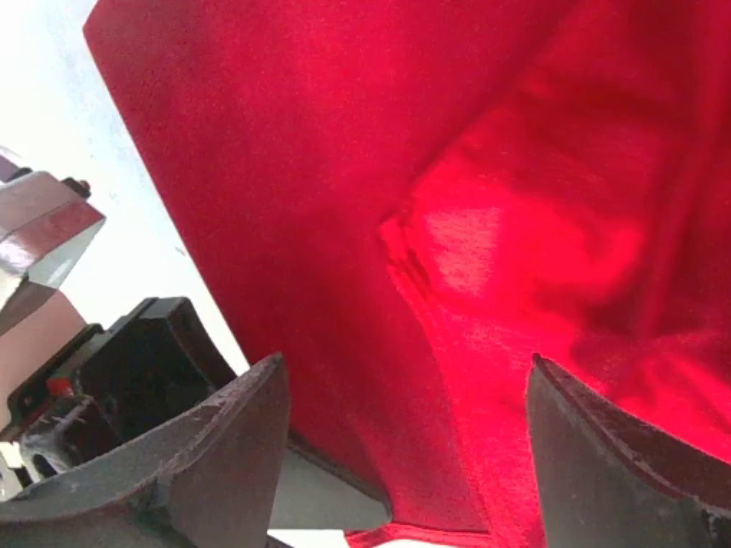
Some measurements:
What's the spatial distance between the surface at 63,205 and the surface at 231,390 (cm)? -> 10.2 centimeters.
Distance to the surface at 369,415 exceeds distance to the surface at 562,353 by how much (cm)? -> 8.0 centimeters.
Depth to the surface at 308,367, please. Answer in cm. -> 25.2 centimeters.
Compute the depth of the surface at 250,459 in camera coordinates. Answer in cm. -> 11.3 centimeters.
Checking: how far is the surface at 562,353 from the surface at 659,197 (cm)? -> 5.0 centimeters.
Camera-to-surface at 659,197 range (cm)? -> 12.4 centimeters.
What is the depth value of the surface at 63,205 (cm)? -> 18.9 centimeters.
